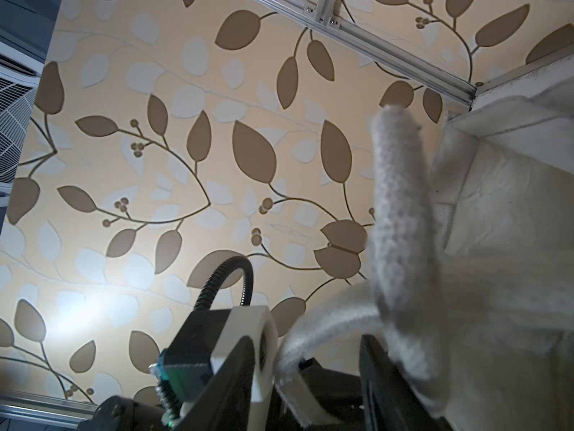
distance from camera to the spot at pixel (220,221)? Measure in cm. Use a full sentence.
From the viewpoint of this photo, the spot at pixel (220,221) is 62.2 cm away.
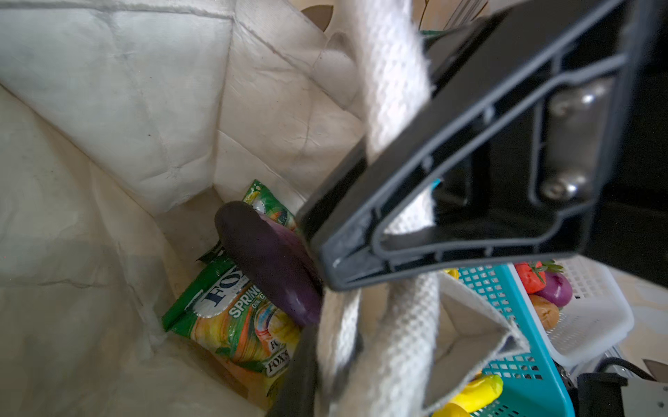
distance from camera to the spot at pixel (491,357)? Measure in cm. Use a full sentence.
From the viewpoint of this photo, the spot at pixel (491,357) is 10.9 cm away.
